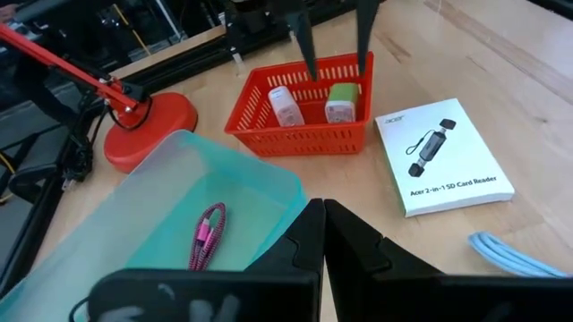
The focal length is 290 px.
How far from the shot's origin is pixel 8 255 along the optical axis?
0.357 metres

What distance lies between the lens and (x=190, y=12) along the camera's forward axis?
2.519 feet

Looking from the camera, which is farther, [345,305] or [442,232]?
[442,232]

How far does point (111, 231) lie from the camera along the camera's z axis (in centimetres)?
29.6

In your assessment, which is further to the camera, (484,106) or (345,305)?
(484,106)

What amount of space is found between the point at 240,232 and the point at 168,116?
227mm

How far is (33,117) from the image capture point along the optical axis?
2661mm

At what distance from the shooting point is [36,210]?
396 millimetres

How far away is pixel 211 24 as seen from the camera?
750 mm

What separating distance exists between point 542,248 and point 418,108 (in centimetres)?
16.0

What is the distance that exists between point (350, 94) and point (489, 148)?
0.476 feet

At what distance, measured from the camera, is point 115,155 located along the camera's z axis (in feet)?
1.328

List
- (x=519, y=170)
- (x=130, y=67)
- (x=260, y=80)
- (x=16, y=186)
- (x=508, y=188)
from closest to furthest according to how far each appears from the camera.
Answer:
(x=508, y=188) < (x=519, y=170) < (x=260, y=80) < (x=16, y=186) < (x=130, y=67)

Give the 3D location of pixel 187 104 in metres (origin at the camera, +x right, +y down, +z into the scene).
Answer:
(-0.154, -0.091, 0.439)

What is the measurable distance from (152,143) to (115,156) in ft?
0.202

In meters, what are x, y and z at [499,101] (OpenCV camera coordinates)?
(0.220, -0.065, 0.300)

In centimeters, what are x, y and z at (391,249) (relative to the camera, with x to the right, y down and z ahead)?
(2.4, 2.0, 6.7)

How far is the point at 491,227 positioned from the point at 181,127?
0.378 metres

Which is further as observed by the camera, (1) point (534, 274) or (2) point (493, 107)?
(2) point (493, 107)

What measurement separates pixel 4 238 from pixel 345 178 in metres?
0.466

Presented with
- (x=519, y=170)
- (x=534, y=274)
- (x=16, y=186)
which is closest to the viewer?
(x=534, y=274)

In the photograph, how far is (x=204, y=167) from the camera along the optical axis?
35.1 cm

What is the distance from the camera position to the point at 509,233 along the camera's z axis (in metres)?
0.221
